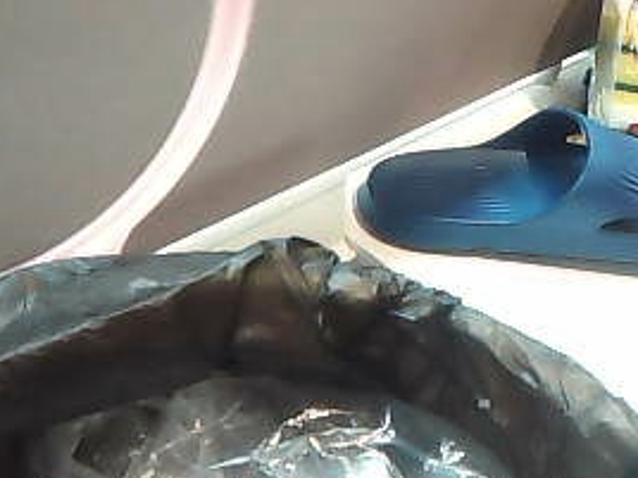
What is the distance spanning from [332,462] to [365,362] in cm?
3.2

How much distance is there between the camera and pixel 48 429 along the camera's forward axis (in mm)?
282

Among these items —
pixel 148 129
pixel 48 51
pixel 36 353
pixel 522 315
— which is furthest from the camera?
pixel 522 315

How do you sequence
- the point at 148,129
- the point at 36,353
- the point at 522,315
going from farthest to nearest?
the point at 522,315
the point at 148,129
the point at 36,353

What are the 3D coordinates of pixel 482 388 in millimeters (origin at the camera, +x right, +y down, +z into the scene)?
(47, 43, 309)

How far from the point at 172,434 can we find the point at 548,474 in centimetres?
10.4

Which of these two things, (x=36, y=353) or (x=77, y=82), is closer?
(x=36, y=353)

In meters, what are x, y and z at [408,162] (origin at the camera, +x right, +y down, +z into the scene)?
(0.065, -0.055, 0.779)

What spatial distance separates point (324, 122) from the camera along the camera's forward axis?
2.384 feet

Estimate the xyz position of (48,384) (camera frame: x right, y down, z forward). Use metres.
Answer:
(-0.066, 0.036, 0.273)

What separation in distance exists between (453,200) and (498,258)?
2.07 inches

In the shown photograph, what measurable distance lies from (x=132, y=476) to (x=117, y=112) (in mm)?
322

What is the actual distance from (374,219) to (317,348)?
1.492ft

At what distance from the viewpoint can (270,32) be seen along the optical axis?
0.630 meters

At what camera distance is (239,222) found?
710 mm

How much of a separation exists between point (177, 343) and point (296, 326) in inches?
1.34

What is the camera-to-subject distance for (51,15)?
51.0cm

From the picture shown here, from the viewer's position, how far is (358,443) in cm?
30.5

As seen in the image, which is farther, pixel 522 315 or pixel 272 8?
pixel 522 315

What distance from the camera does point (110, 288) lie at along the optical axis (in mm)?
285

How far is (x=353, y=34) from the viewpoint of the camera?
692mm

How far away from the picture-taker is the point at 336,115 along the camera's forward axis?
2.403 feet

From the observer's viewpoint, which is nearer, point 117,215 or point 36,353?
point 36,353
